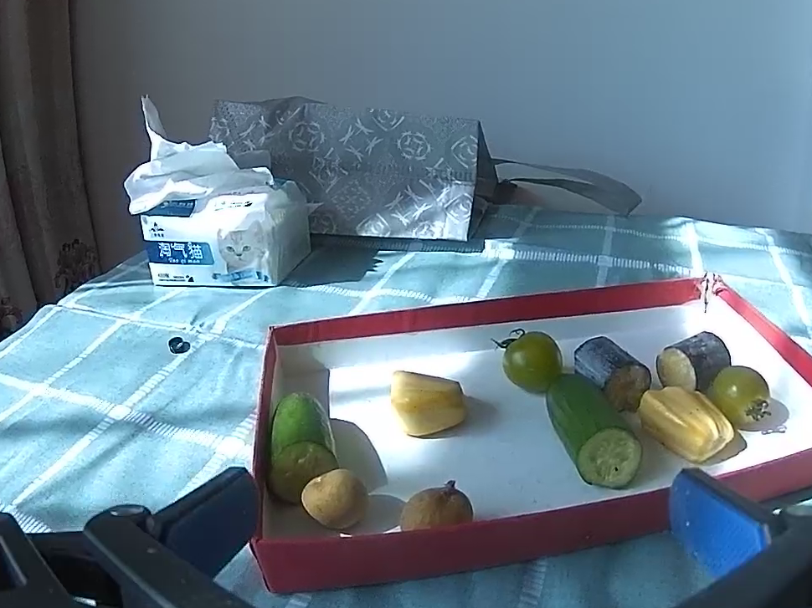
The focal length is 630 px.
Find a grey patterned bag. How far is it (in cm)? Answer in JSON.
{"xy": [375, 173], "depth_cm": 59.1}
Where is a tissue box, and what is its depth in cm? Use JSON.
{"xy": [222, 241], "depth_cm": 49.6}
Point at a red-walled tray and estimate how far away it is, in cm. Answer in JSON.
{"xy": [482, 463], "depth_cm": 31.2}
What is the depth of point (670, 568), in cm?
25.0
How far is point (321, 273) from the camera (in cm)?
54.8
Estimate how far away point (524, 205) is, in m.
0.714
